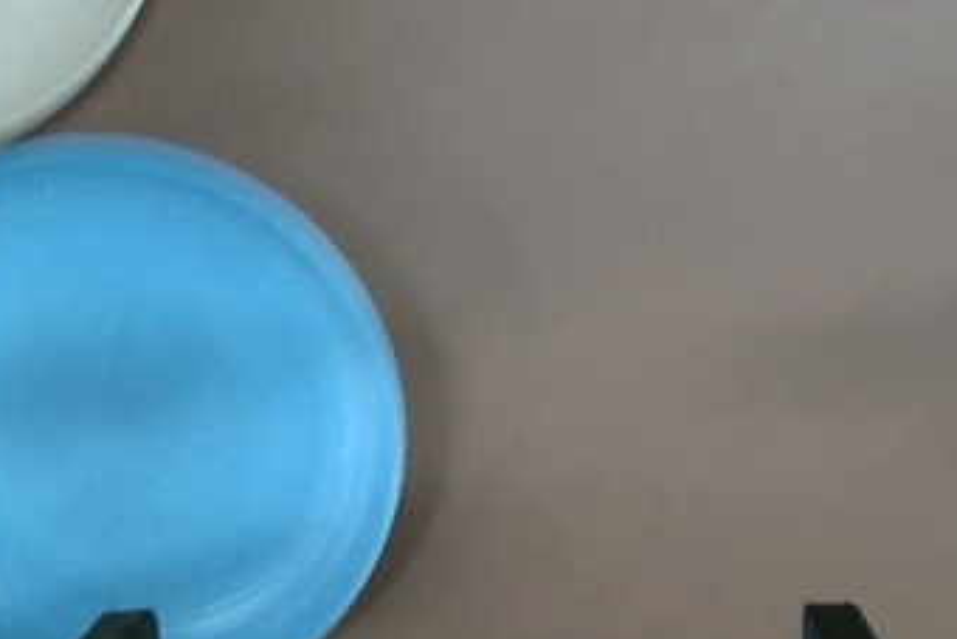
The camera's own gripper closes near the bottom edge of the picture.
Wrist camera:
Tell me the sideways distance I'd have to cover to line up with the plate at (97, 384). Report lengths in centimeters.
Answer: 14.1 to the left
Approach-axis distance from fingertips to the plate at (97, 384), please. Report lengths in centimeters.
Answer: 19.9
